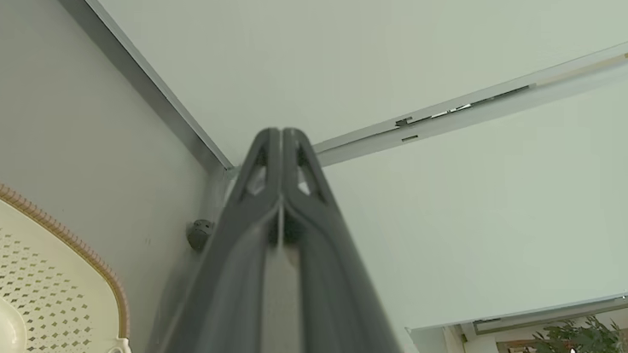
depth to point 577,280: 134.6cm
farther one between the basket at 2,269 and point 375,67: point 375,67
distance camera to point 526,276: 133.3cm
point 246,124 distance from viewpoint: 88.2cm
point 548,294 observed depth: 140.9cm
Euclidean point 526,276–the basket at 2,269: 132.4cm
